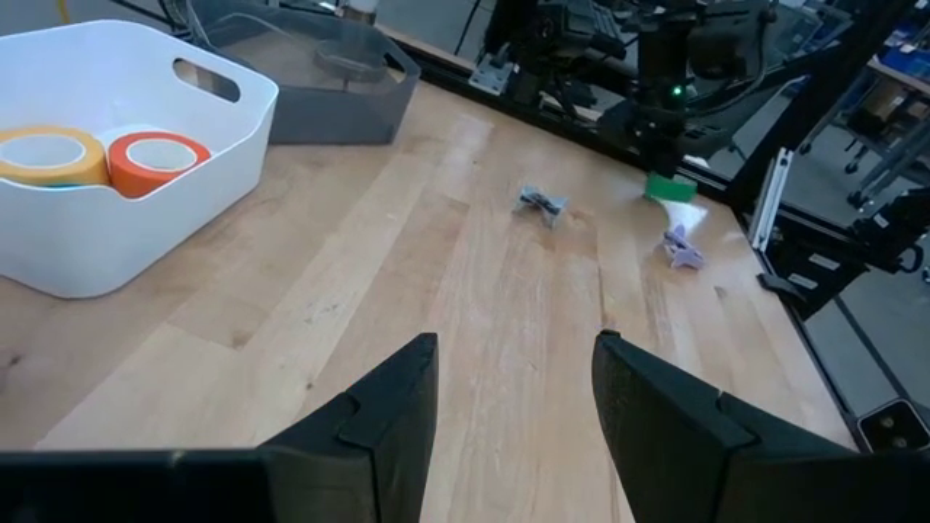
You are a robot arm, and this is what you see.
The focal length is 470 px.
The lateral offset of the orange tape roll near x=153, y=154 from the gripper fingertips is 9 inches left.
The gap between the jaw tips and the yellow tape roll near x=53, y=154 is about 13 inches.
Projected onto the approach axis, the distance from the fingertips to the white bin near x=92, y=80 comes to 11 inches.
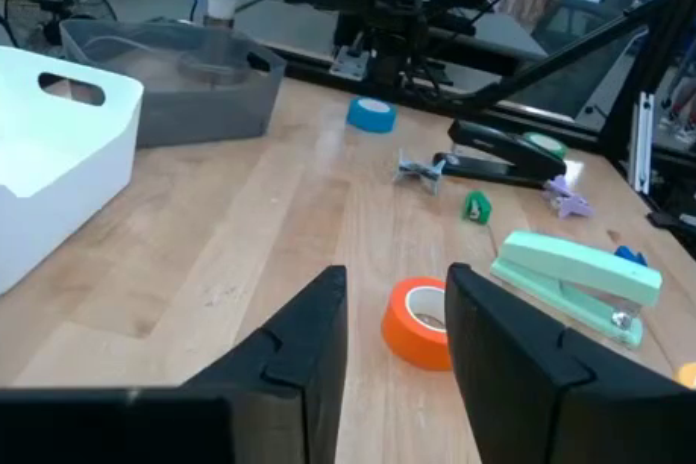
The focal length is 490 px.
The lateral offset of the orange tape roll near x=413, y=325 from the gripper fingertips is 1 inch right.
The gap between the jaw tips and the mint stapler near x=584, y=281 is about 12 inches.
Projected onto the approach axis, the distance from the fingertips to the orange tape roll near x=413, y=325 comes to 6 inches.
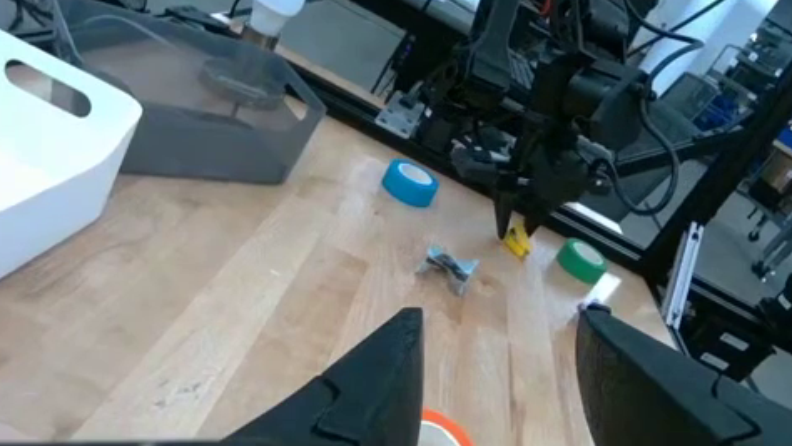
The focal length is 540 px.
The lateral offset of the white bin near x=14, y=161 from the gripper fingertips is 12 inches left.
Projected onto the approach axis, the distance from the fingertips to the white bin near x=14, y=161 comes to 10 inches.
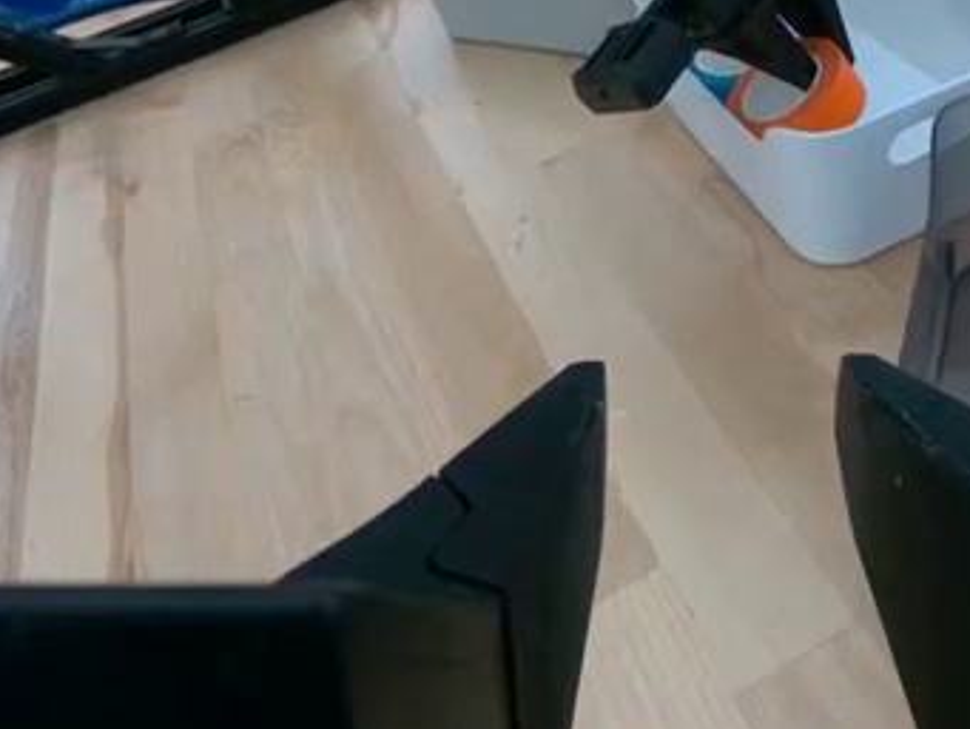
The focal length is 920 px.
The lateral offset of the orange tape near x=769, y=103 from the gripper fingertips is 2 inches right.
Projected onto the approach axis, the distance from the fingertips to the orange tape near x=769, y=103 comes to 12 inches.
